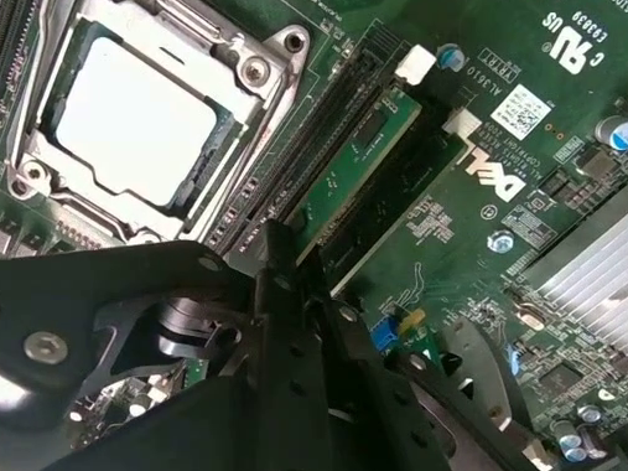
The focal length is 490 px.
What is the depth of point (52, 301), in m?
0.08
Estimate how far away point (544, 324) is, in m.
0.18
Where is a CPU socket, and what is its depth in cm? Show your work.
Pixel: (154, 103)
Endpoints: (31, 72), (260, 149)
Size in pixels = √((260 - 31)² + (149 - 72)²) = 242 px
Real size ≈ 7.7 cm
Distance = focal length × real size / size in pixels = 490 × 7.7 / 242 = 15.6 cm
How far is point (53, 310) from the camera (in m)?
0.08
